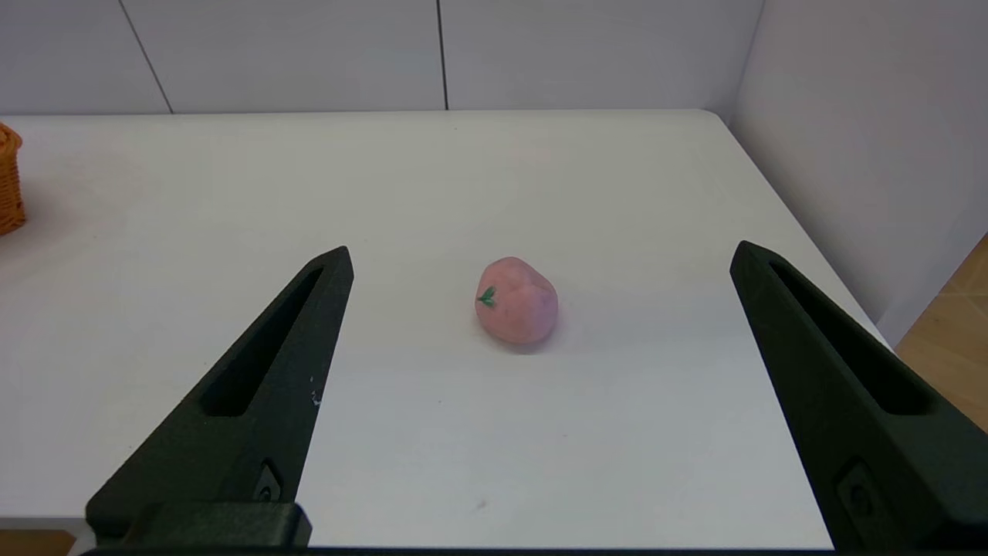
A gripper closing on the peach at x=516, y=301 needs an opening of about 5.6 cm.
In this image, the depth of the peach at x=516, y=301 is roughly 30.9 cm.
